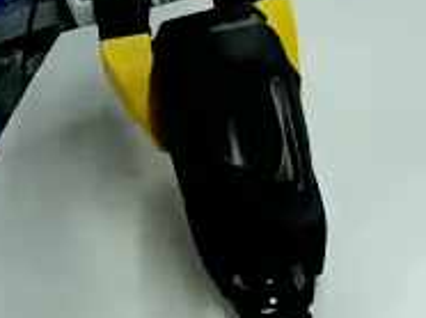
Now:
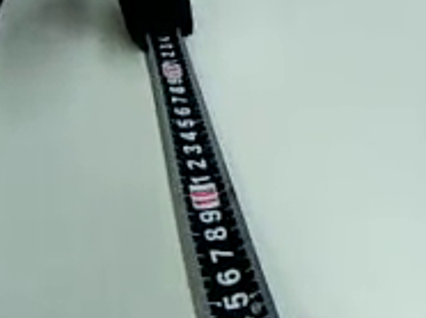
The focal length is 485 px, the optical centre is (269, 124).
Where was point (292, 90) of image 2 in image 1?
out of view
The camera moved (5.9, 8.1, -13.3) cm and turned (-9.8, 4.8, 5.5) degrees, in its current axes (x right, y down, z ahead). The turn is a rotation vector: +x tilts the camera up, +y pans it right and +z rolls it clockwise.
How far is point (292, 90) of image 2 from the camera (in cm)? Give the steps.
In image 1: out of view, so can't triangulate
Depth by eye ≈ 24.7 cm
